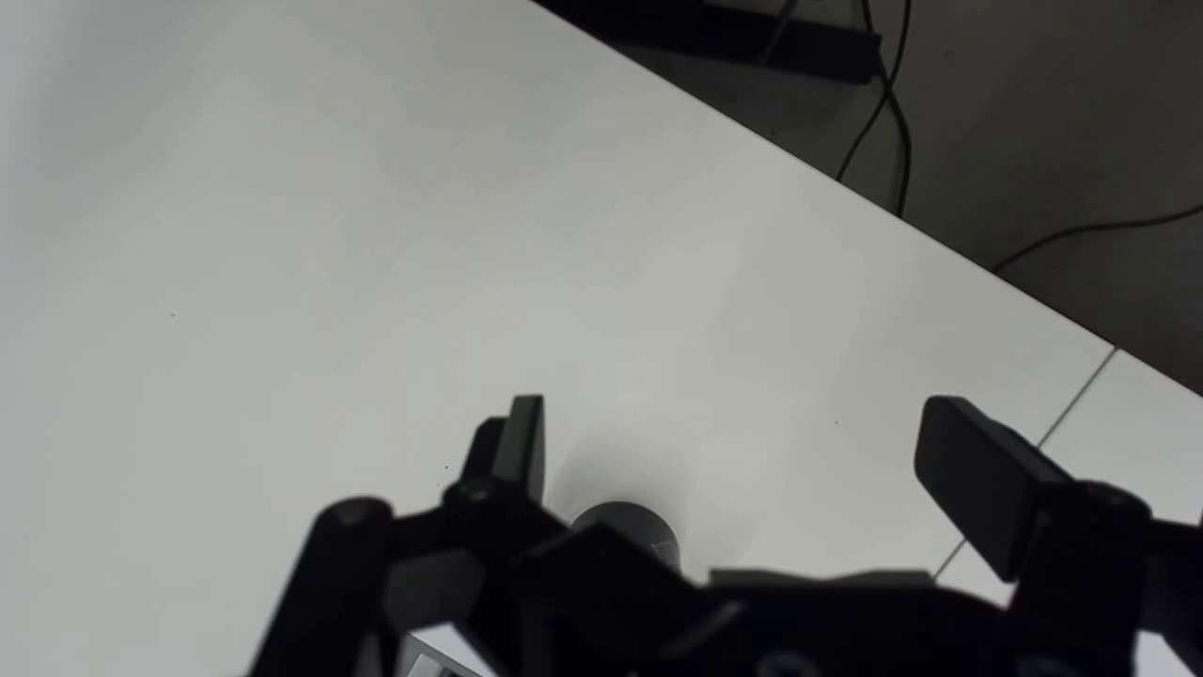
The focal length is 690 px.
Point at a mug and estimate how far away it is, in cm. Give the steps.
Position in the image: (642, 524)
Edge pixels: (587, 509), (678, 545)
Size in the image = sqrt((678 - 587)^2 + (545 - 509)^2) = 98 px
True size: about 6.5 cm
Depth = focal length * true size / size in the image = 690 * 6.5 / 98 = 45.8 cm
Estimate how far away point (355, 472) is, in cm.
48.7
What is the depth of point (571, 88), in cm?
42.6
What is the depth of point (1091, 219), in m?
1.21
